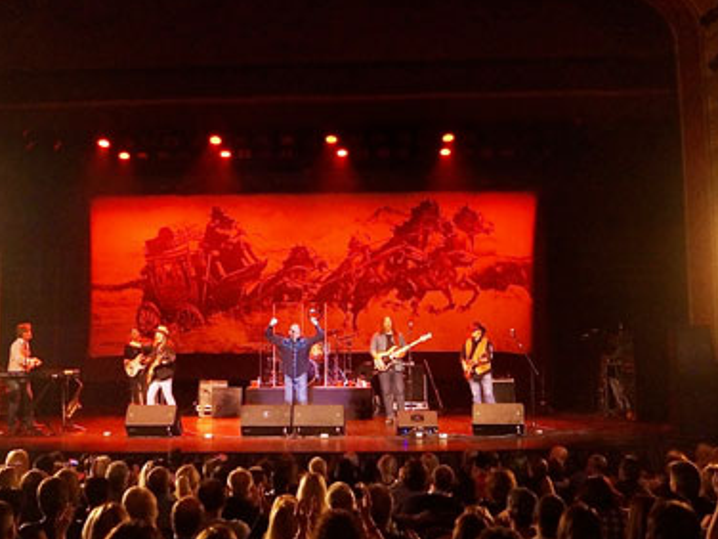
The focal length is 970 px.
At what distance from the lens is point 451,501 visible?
5.83m

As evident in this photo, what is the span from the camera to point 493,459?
28.9 ft

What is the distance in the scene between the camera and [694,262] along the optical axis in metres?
14.6

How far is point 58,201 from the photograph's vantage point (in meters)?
18.4

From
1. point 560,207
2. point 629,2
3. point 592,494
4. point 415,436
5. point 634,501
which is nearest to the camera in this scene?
point 634,501

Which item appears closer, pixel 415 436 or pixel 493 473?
pixel 493 473

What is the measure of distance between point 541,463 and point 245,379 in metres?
12.0

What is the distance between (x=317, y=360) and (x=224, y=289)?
2263mm

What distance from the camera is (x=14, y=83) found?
1587 cm

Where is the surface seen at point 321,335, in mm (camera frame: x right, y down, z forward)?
(-589, 1034, 15274)

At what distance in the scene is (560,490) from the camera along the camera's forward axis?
679 centimetres

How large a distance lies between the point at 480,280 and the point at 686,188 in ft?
15.6

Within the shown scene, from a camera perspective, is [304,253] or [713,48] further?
[304,253]

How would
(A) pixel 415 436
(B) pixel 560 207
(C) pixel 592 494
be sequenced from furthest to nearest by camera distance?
1. (B) pixel 560 207
2. (A) pixel 415 436
3. (C) pixel 592 494

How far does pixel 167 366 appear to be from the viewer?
15.3 m

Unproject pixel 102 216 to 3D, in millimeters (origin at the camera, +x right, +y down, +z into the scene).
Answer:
(-5003, -1024, 18657)

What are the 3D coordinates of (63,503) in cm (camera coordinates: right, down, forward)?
(-154, 122, 499)

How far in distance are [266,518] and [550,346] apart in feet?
44.6

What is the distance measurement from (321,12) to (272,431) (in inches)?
267

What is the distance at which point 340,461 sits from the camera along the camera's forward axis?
294 inches

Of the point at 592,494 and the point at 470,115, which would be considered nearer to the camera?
the point at 592,494

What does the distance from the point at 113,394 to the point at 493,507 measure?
547 inches

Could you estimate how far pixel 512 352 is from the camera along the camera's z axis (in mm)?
18728
